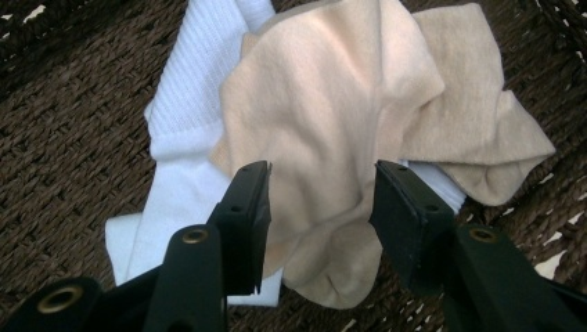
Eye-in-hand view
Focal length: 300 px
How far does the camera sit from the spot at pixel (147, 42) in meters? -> Looks like 0.172 m.
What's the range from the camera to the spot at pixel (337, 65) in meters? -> 0.126 m or so.
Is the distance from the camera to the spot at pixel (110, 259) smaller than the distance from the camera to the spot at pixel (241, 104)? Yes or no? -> no
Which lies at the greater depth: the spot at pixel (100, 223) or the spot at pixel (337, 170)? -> Probably the spot at pixel (100, 223).
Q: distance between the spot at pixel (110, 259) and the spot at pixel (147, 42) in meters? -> Somewhere around 0.125 m.
